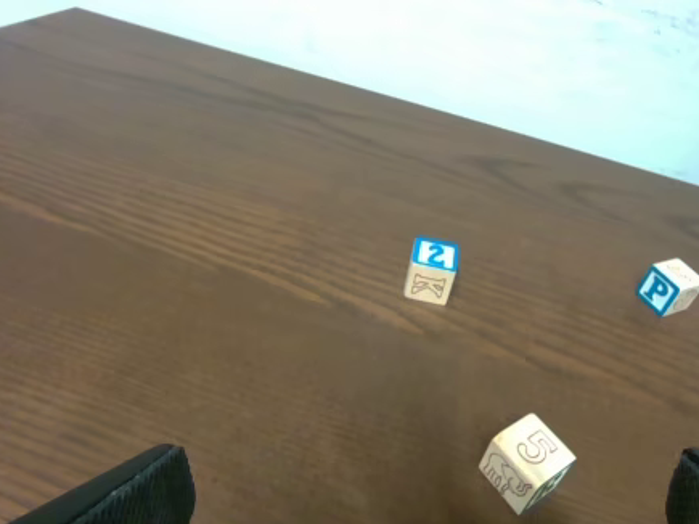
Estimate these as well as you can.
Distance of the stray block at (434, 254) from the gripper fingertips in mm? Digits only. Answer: 246
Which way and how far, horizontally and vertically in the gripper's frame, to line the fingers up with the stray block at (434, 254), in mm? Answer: right by 5, down by 55
